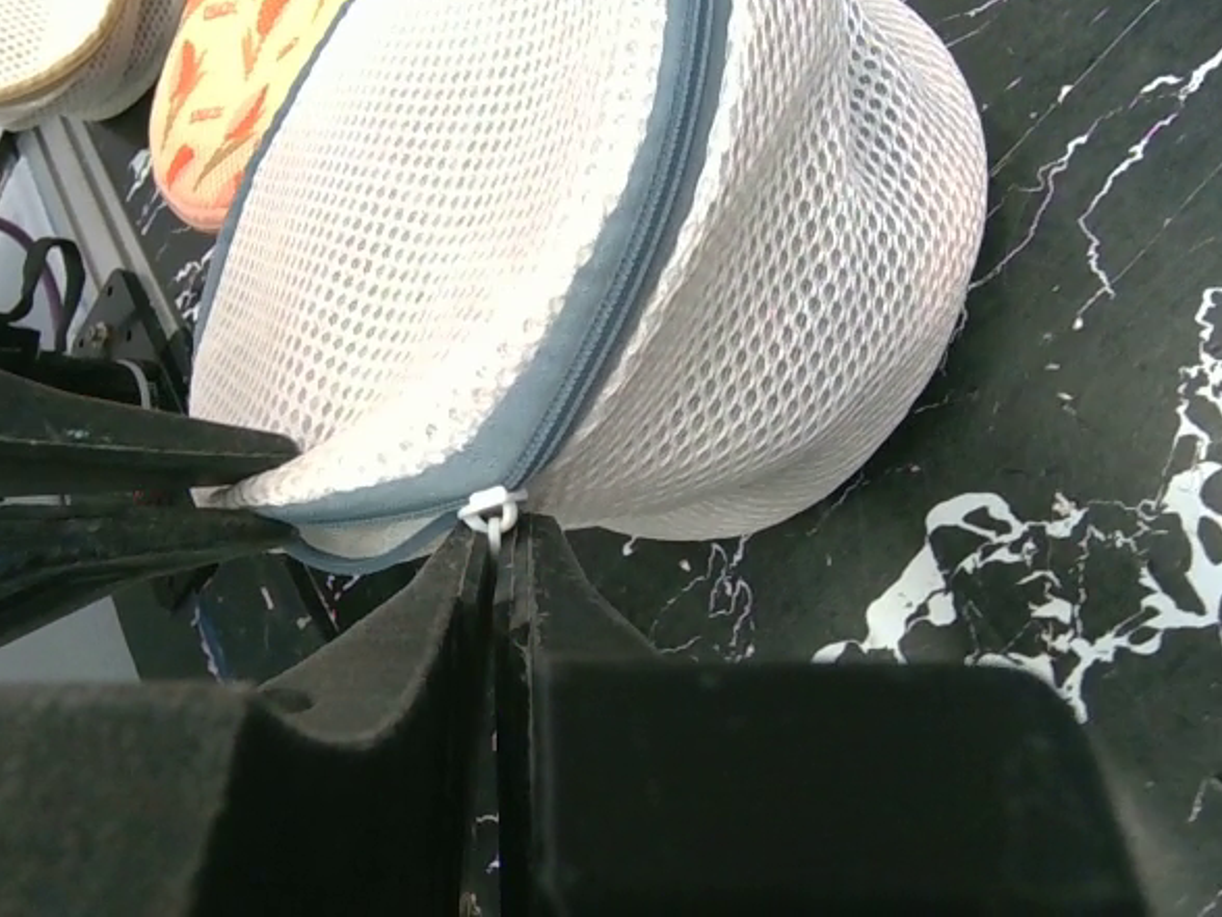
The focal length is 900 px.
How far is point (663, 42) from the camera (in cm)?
12.9
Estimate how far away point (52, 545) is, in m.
0.125
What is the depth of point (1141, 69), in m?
0.211
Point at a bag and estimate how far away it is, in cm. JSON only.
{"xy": [595, 256], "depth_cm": 12.6}
